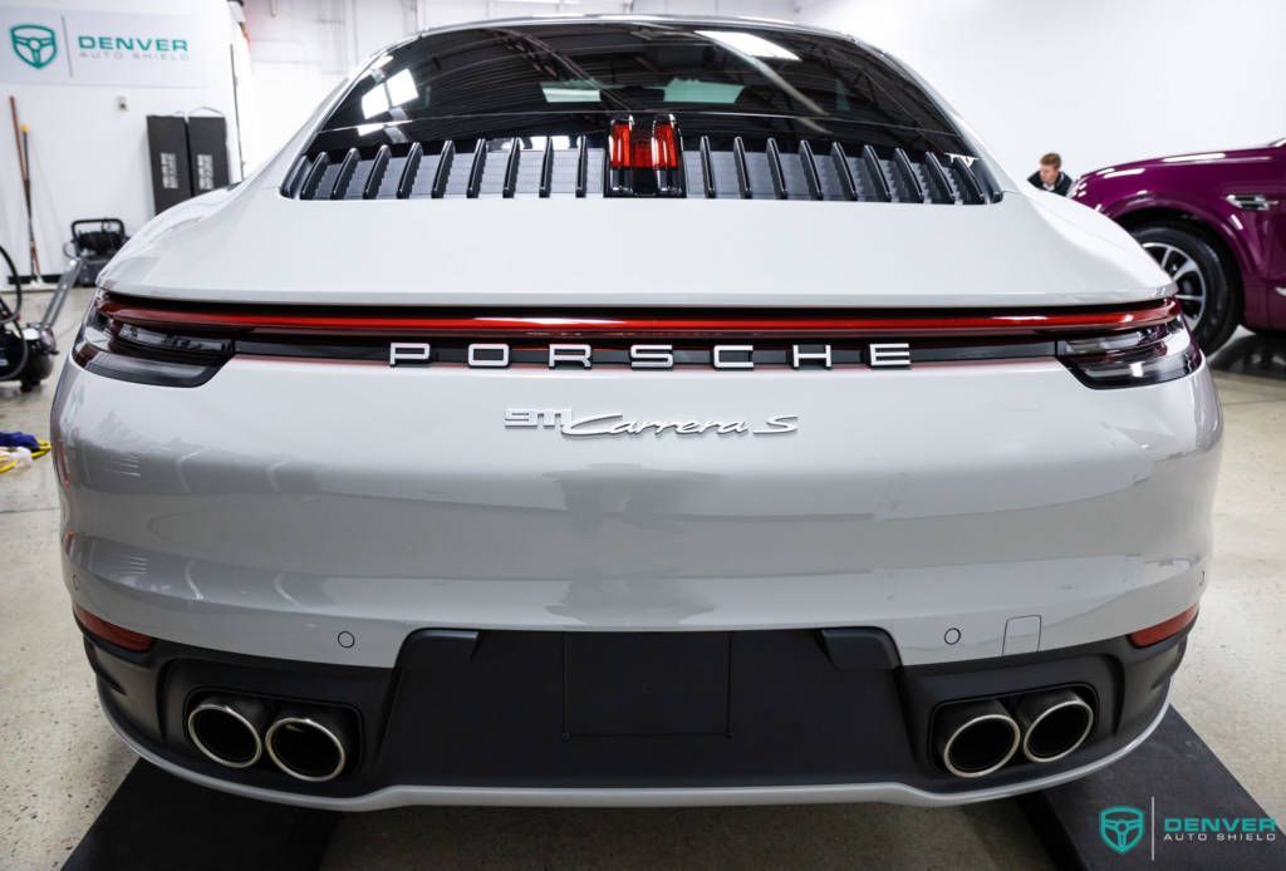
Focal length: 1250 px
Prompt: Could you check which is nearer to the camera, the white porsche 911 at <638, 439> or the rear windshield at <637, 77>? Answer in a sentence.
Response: Looking at the white porsche 911 at <638, 439> and the rear windshield at <637, 77>, what sits nearer the lens is the white porsche 911.

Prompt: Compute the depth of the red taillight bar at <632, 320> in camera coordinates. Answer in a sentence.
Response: The image puts the red taillight bar at <632, 320> at a depth of 1.84 meters.

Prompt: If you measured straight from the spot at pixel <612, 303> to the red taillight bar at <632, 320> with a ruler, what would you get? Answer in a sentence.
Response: The red taillight bar at <632, 320> lies at a distance from the spot at pixel <612, 303> of about 0.04 meters.

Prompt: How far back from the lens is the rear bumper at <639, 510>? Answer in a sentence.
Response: In camera coordinates, the rear bumper at <639, 510> has a depth of 1.79 meters.

